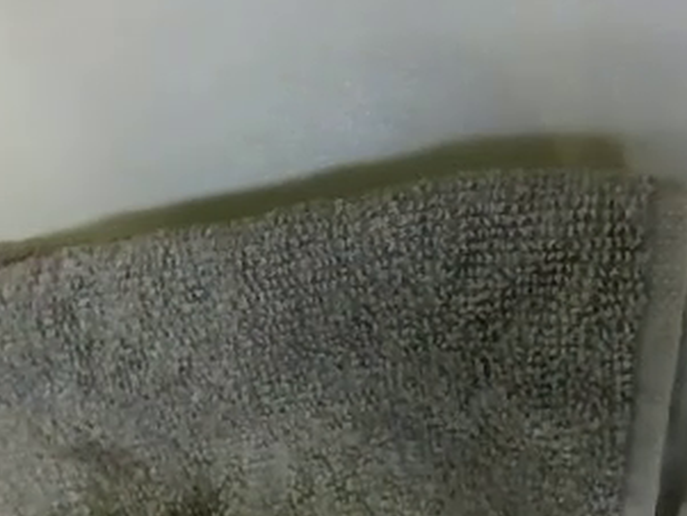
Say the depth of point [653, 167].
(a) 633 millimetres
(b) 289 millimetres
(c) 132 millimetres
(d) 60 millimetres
c
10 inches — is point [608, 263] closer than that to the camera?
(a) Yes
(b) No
a
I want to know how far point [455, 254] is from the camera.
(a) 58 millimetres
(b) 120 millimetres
b
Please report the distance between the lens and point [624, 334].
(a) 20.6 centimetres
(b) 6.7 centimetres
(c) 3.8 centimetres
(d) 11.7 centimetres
d
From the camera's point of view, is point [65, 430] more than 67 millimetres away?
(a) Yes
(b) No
a
